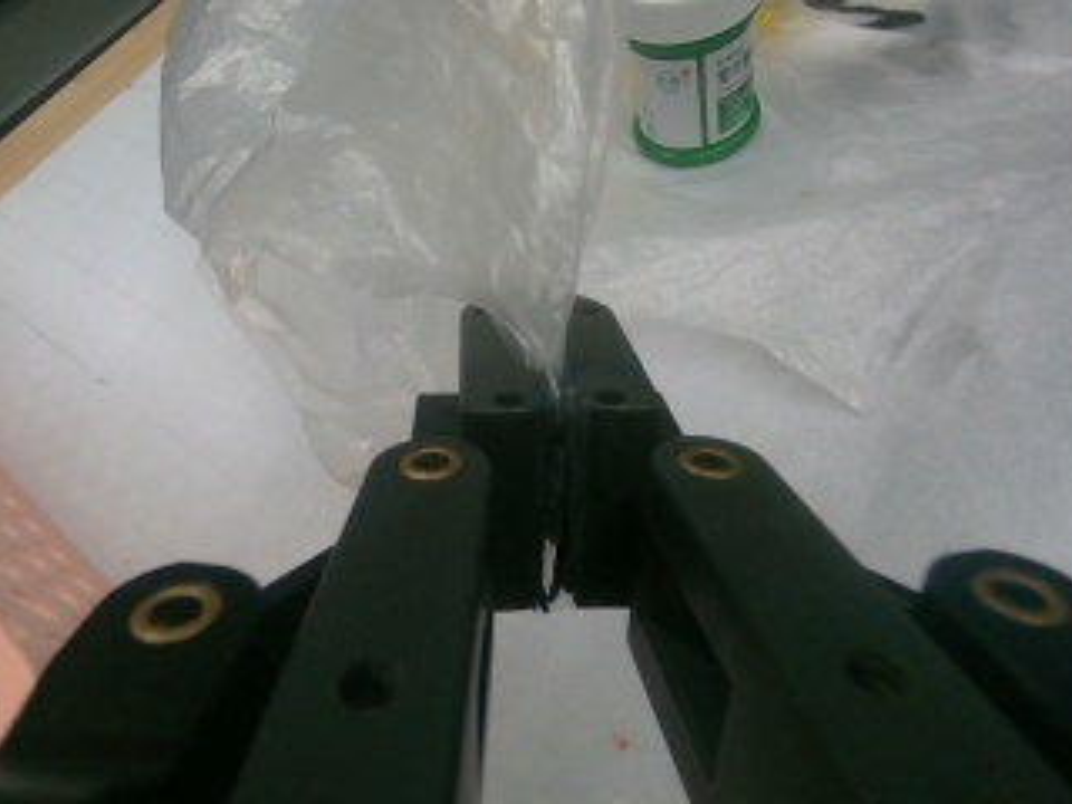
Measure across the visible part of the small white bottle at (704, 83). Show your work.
True size ≈ 3.4 cm
Opposite edges: (634, 83), (752, 83)
Size in pixels = 752 − 634 = 118 px
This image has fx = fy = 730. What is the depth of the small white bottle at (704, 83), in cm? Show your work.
Distance = focal length × true size / size in pixels = 730 × 3.4 / 118 = 21.0 cm
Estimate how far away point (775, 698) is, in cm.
5.4
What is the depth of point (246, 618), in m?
0.061
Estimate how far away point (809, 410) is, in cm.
17.3
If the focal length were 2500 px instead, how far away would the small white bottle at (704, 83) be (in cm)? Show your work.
Distance = focal length × true size / size in pixels = 2500 × 3.4 / 118 = 72.0 cm
